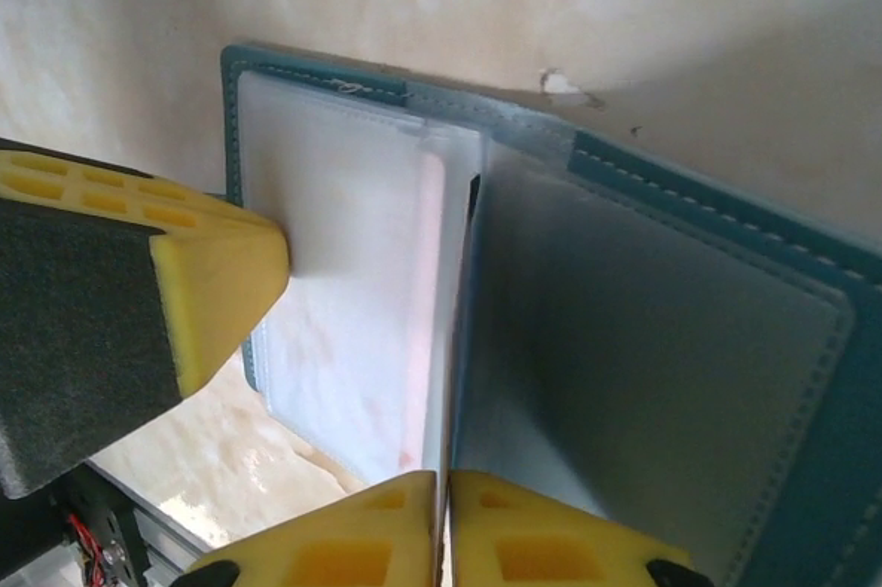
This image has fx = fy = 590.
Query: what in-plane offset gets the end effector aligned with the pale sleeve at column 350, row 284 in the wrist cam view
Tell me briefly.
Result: You'd go 0.021 m left and 0.012 m up.
